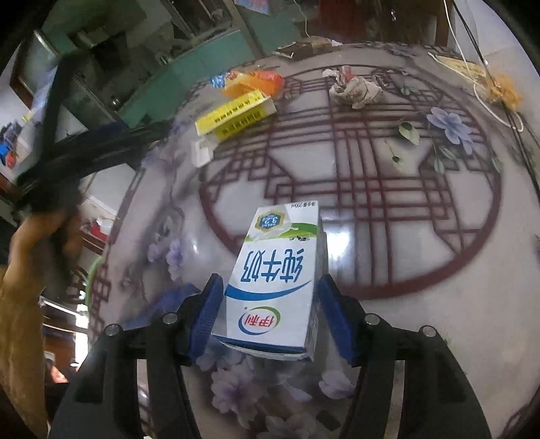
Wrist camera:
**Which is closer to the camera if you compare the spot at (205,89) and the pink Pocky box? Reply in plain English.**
I can't spot any pink Pocky box.

